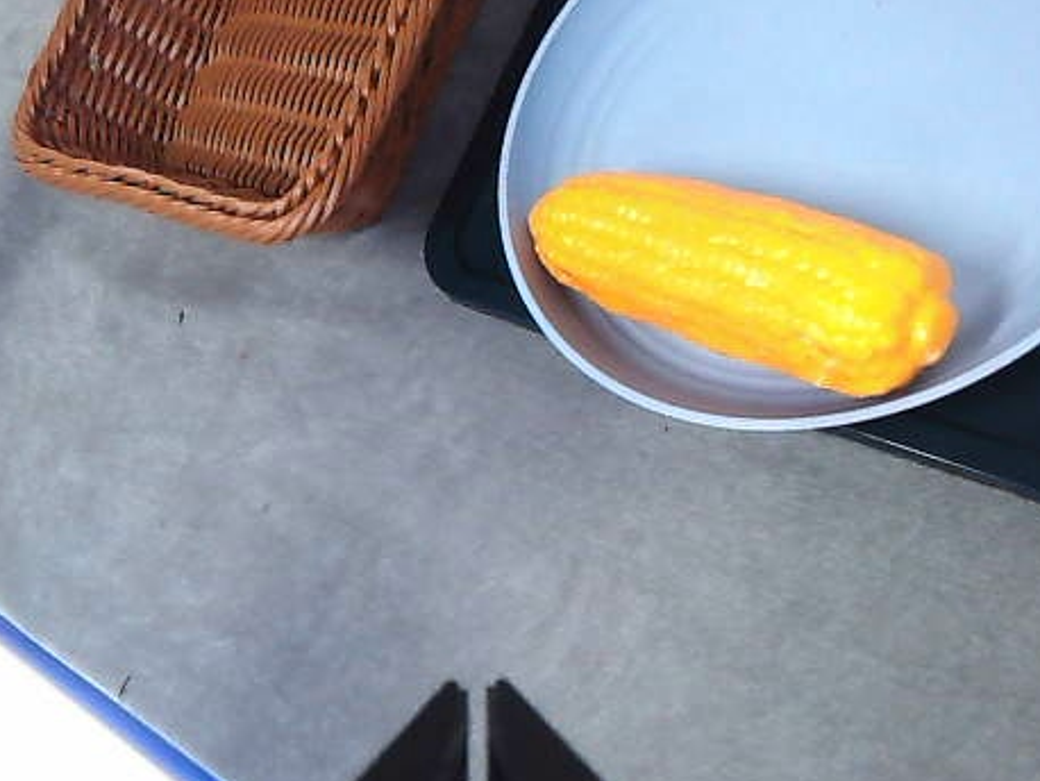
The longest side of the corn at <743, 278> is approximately 13.2 cm.
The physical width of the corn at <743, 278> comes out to 4.6 cm.
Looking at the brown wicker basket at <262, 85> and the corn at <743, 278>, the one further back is the brown wicker basket.
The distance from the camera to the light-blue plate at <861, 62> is 32.7 cm.
